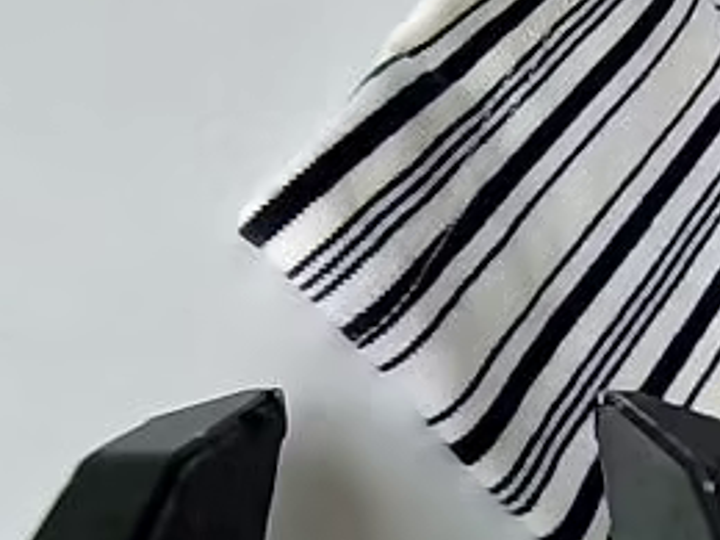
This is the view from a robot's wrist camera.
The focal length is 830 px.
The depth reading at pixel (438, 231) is 12.5 centimeters.
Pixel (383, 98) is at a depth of 13.0 centimeters.
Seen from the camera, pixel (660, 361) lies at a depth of 12.9 centimeters.
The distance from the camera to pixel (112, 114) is 12.3 centimeters.
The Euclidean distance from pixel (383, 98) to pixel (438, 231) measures 2.2 centimeters.
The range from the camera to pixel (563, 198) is 13.4 centimeters.
